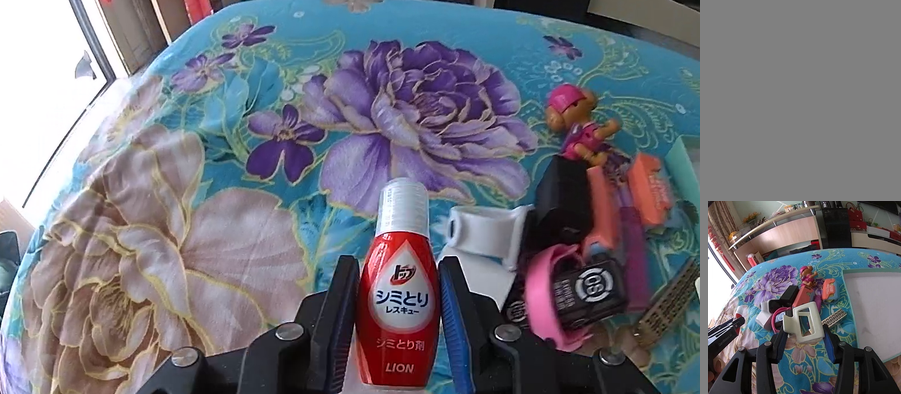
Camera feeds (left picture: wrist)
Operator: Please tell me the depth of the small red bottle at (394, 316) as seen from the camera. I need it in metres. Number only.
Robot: 0.096
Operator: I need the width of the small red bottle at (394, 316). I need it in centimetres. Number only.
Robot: 2.5
